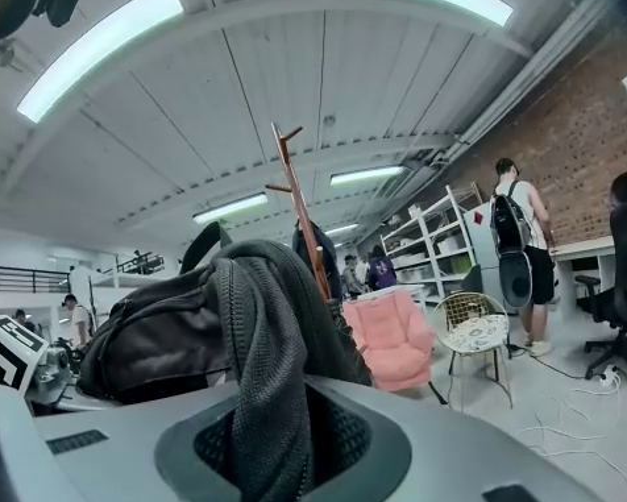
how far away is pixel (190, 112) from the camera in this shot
1497 millimetres

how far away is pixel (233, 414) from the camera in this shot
66 millimetres

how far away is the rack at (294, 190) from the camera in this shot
664 millimetres

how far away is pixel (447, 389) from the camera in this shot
1247 millimetres

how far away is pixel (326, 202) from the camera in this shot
4566 millimetres

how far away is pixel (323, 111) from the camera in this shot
2067 millimetres

